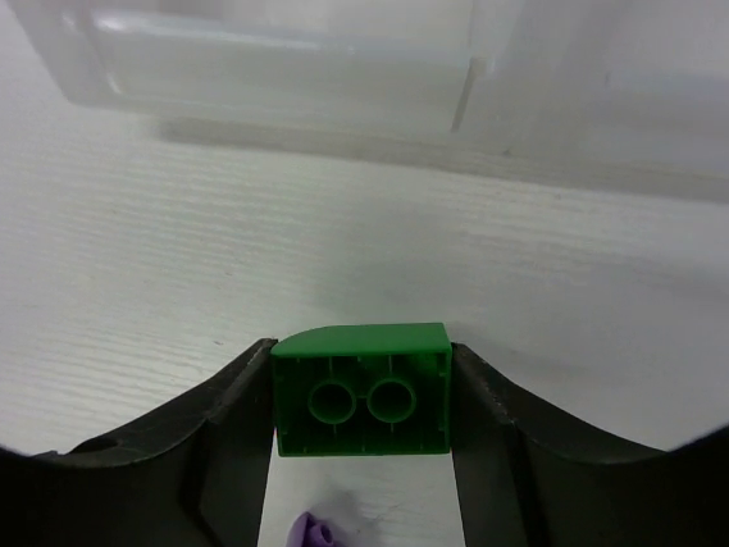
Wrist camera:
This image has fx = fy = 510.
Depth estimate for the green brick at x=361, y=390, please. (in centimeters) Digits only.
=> 14.5
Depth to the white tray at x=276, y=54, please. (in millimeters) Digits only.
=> 118
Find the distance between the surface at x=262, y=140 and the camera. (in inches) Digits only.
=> 6.5
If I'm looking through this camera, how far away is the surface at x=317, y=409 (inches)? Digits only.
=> 5.6
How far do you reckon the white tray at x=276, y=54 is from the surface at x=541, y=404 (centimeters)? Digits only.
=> 9.6
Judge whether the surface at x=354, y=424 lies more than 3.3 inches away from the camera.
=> Yes.
